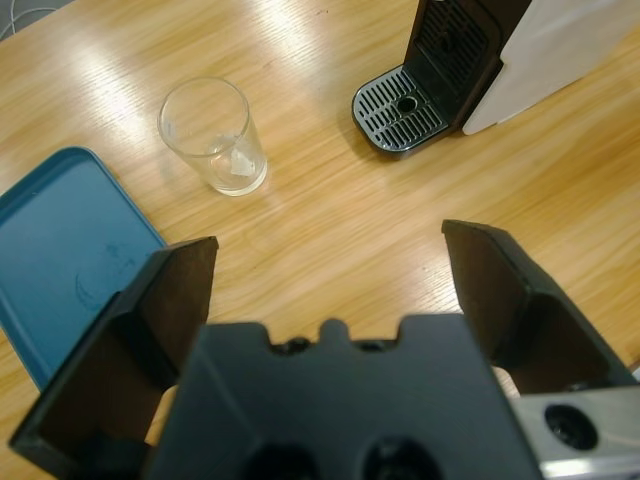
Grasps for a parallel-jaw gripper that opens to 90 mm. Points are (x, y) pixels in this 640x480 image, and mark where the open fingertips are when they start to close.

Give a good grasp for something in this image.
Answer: [[171, 160], [258, 108]]

